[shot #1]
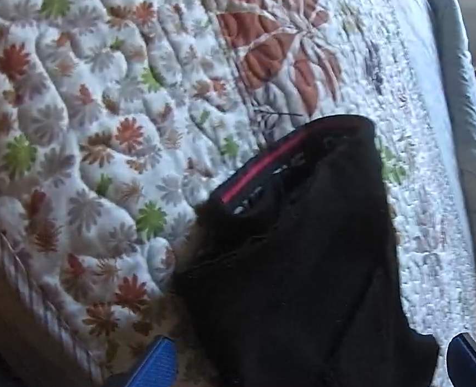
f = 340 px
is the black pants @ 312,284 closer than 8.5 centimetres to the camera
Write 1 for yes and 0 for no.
0

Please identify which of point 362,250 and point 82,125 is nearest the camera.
Point 82,125.

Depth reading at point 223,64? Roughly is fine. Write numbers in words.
Nineteen centimetres.

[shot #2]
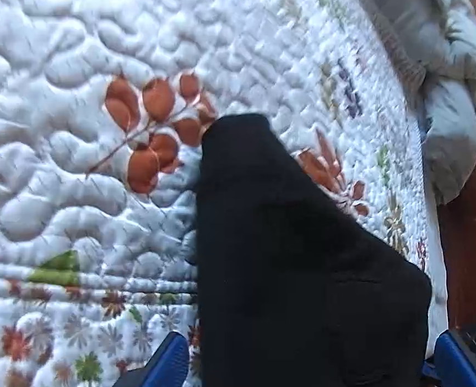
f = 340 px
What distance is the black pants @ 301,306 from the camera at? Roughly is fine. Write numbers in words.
Twenty centimetres.

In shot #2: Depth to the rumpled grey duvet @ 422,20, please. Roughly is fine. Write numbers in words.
Sixty-eight centimetres.

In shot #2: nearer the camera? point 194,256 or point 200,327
Point 200,327.

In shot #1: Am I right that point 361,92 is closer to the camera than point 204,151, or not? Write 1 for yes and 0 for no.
0

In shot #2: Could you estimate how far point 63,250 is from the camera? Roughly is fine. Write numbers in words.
Thirteen centimetres.

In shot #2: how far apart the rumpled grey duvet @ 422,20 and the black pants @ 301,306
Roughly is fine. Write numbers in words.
Eighty-one centimetres.

